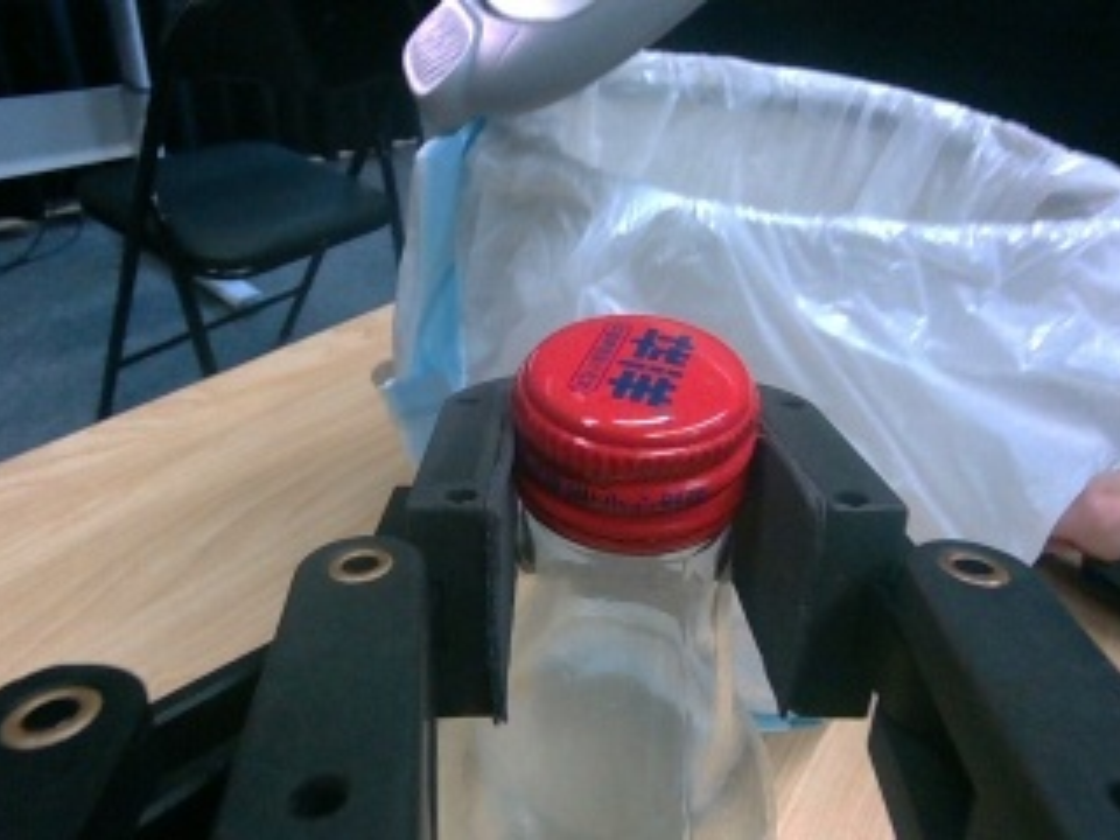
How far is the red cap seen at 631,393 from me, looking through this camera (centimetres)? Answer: Its depth is about 9.2 cm.
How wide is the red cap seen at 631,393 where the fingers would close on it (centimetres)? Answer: Looks like 2.8 cm.
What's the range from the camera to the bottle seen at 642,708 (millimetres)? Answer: I'd estimate 94 mm.
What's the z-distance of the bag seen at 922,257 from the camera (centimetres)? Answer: Its depth is about 17.7 cm.
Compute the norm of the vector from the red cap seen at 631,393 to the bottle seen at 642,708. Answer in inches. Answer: Close to 1.5 in.
